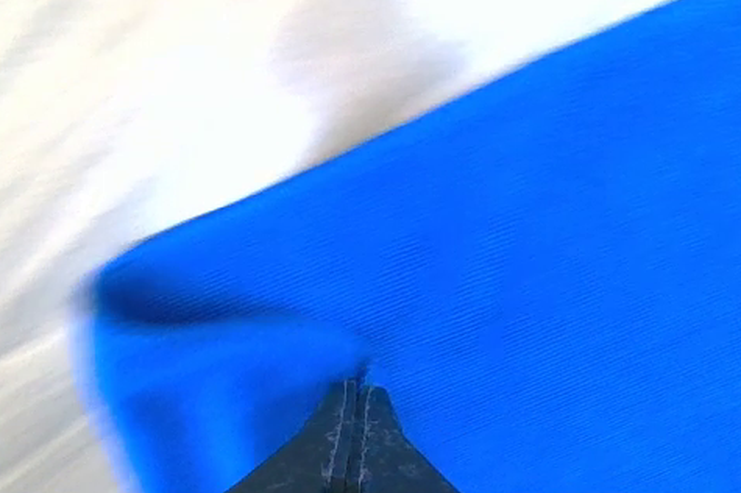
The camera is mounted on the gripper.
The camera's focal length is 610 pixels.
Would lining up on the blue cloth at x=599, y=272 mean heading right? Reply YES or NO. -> YES
